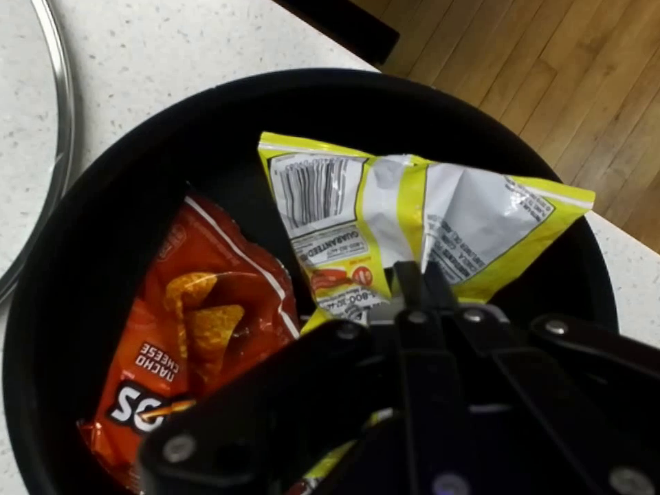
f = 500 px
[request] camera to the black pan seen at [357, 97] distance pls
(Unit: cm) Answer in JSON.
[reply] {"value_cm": 21.8}
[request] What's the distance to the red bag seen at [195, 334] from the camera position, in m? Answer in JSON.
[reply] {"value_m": 0.230}
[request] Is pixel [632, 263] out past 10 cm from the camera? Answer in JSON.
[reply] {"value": true}
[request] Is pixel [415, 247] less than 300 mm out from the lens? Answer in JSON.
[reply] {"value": true}
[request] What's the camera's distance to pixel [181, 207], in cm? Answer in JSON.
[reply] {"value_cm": 24.7}
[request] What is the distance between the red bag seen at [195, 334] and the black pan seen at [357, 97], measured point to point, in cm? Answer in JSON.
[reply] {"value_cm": 12.9}
